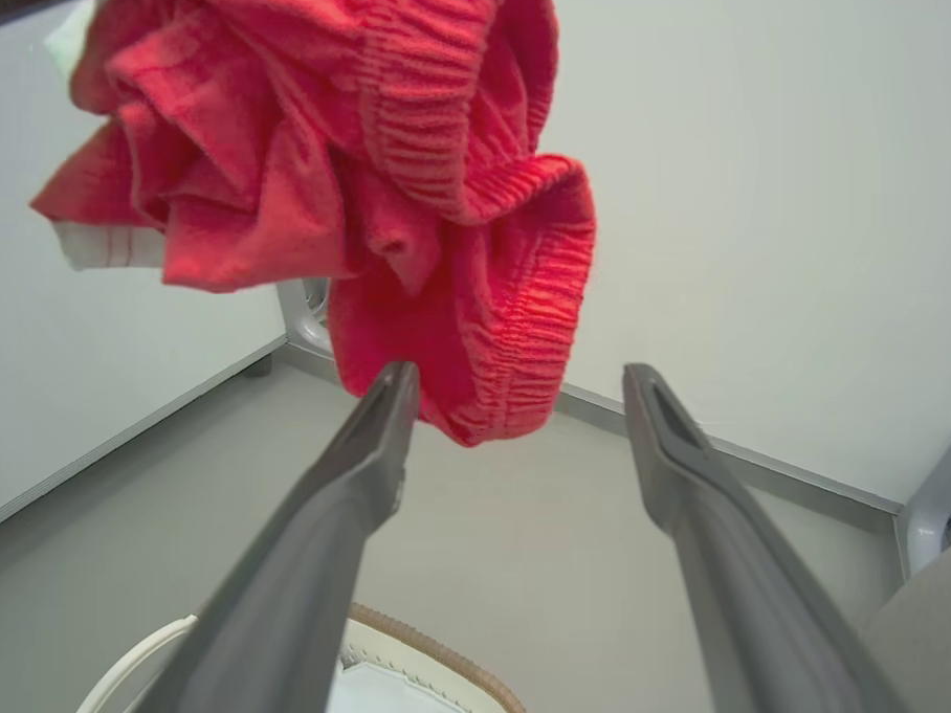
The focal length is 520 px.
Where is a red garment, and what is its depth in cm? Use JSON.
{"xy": [322, 88], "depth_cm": 9.3}
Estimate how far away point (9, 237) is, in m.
0.467
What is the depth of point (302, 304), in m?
0.806
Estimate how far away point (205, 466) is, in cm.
70.6
